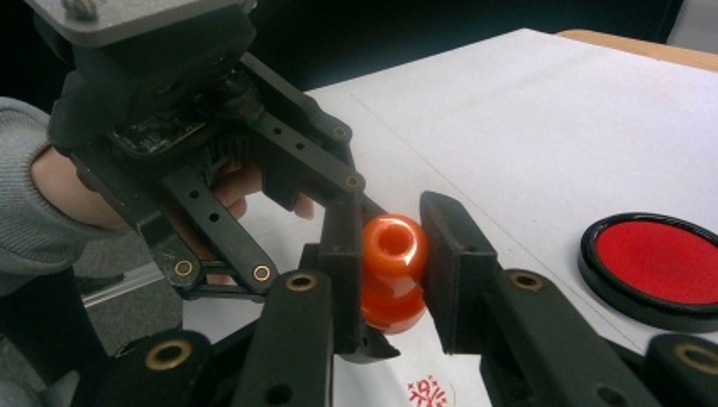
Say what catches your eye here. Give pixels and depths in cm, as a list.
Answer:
- imprint (432, 390): 16.2 cm

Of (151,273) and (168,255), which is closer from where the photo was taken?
(168,255)

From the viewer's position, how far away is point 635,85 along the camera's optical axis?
348 mm

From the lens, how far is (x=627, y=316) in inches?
6.88

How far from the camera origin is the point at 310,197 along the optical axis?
0.487 ft

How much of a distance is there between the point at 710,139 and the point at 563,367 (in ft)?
1.07

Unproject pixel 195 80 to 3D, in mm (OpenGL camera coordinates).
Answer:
(-50, 37, -112)

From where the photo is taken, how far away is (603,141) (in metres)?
0.29

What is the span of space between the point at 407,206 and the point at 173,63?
19.3cm

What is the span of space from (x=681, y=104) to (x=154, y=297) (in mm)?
1297

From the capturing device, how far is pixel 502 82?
400 mm

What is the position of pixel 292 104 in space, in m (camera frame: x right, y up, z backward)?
(-0.026, 0.039, -0.144)

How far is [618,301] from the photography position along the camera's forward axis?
0.567ft

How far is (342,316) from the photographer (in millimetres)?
69

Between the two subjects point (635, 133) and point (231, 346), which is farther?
point (635, 133)

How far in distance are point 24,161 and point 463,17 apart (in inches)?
26.77

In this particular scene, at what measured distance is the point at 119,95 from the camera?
0.10m

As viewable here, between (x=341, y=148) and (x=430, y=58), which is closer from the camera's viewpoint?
(x=341, y=148)
